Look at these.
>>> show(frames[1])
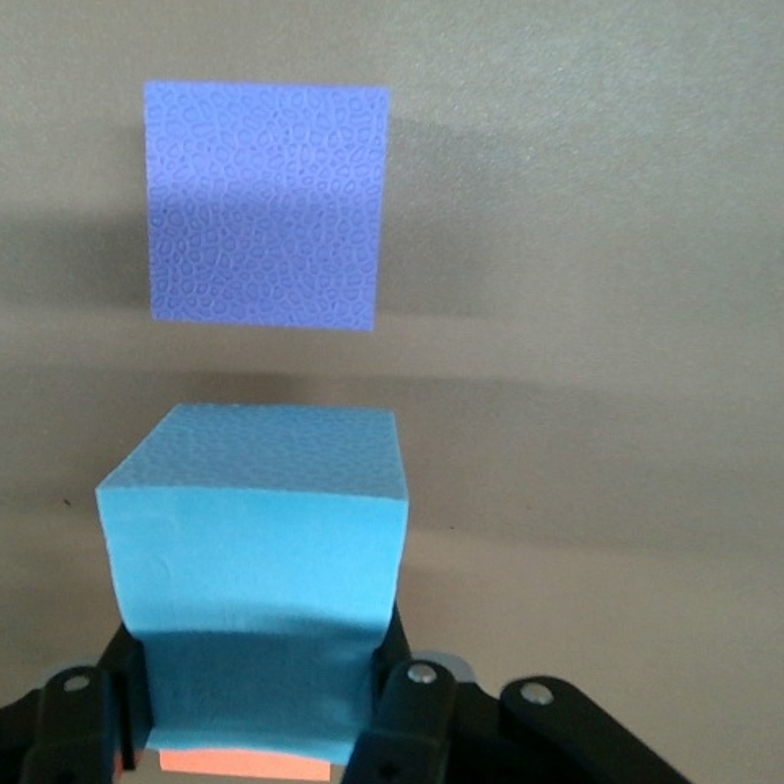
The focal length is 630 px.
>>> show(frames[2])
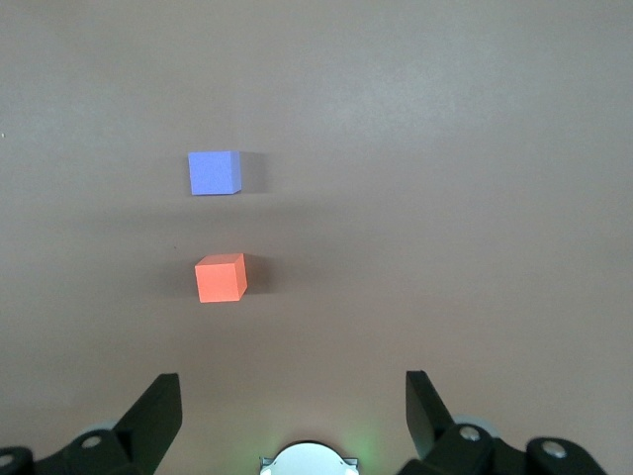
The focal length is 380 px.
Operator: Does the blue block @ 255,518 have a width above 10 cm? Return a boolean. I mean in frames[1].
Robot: false
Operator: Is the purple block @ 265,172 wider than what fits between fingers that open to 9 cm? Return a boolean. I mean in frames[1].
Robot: false
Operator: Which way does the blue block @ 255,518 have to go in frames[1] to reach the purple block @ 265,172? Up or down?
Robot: up
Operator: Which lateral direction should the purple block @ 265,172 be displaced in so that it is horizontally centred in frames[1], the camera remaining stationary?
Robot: right
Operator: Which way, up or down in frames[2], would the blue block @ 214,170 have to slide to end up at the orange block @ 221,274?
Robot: down
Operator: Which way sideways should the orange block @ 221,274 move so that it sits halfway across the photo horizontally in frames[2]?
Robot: right
